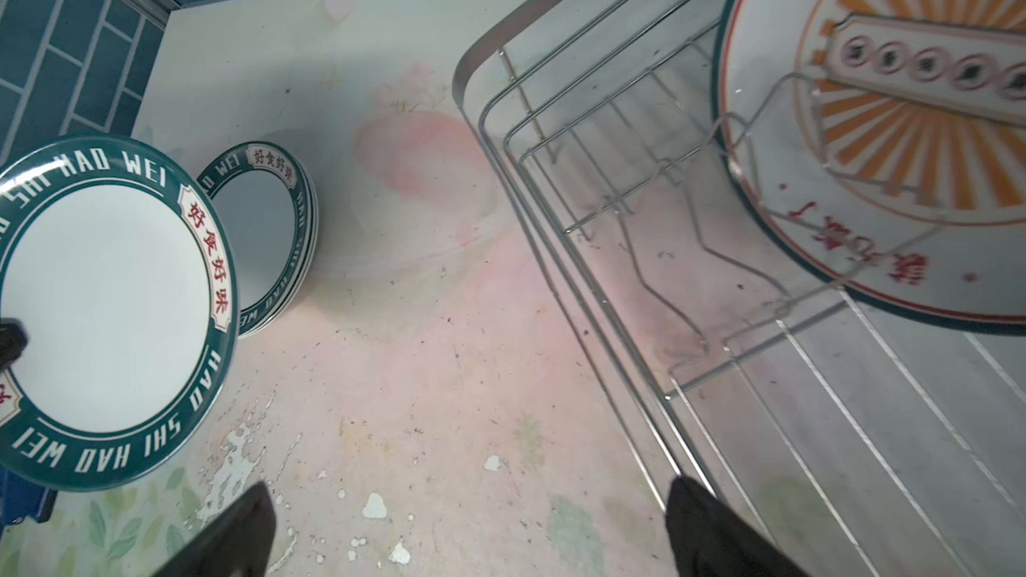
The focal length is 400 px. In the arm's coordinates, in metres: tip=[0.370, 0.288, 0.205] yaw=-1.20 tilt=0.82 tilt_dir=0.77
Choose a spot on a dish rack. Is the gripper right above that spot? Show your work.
Dish rack: pixel (845, 417)
Spot straight below the gripper: (571, 430)
Offset right in the image ≈ 0.145 m
Offset up in the image ≈ 0.010 m
Image right, in the arm's axes = (cos(yaw), sin(yaw)) = (cos(-1.20), sin(-1.20)) = (0.362, -0.932)
Image up, in the arm's axes = (-sin(yaw), cos(yaw)) = (0.932, 0.362)
Move = offset right × image right + offset up × image up = 0.145 × (0.362, -0.932) + 0.010 × (0.932, 0.362) = (0.062, -0.132) m
Target = tip + move = (0.370, 0.288) + (0.062, -0.132) = (0.432, 0.156) m
Distance to move = √(0.062² + (-0.132)²) = 0.146 m
Lined up (within 0.02 m)? 0.146 ≥ 0.02, so no
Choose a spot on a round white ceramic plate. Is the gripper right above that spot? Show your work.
Round white ceramic plate: pixel (89, 249)
Spot straight below the gripper: (571, 430)
Offset right in the image ≈ -0.232 m
Offset up in the image ≈ 0.097 m
Image right, in the arm's axes = (cos(yaw), sin(yaw)) = (cos(-1.20), sin(-1.20)) = (0.362, -0.932)
Image up, in the arm's axes = (-sin(yaw), cos(yaw)) = (0.932, 0.362)
Move = offset right × image right + offset up × image up = -0.232 × (0.362, -0.932) + 0.097 × (0.932, 0.362) = (0.006, 0.251) m
Target = tip + move = (0.370, 0.288) + (0.006, 0.251) = (0.376, 0.539) m
Distance to move = √(0.006² + 0.251²) = 0.251 m
Lined up (within 0.02 m)? 0.251 ≥ 0.02, so no
